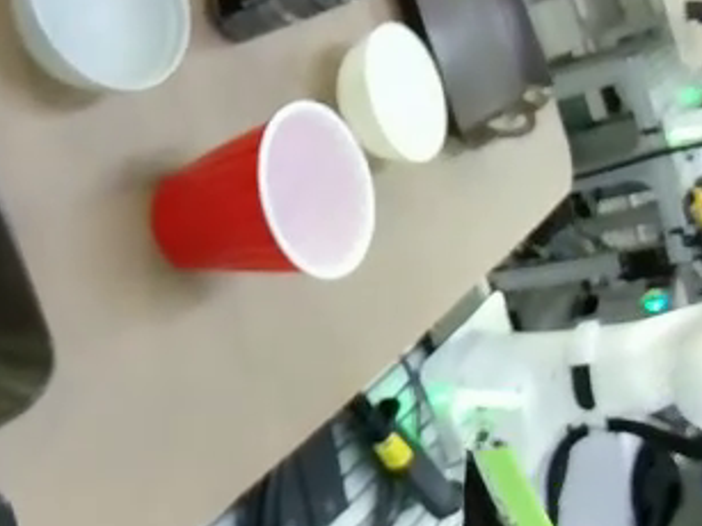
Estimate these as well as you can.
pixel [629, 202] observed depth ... 276 centimeters
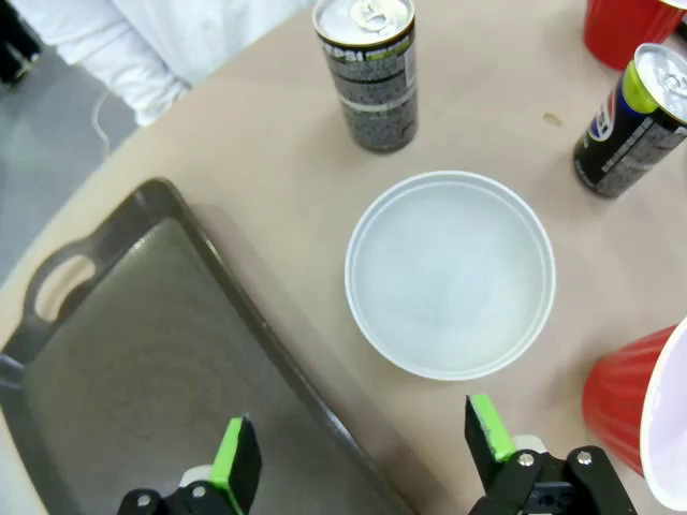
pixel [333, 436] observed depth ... 23 centimeters
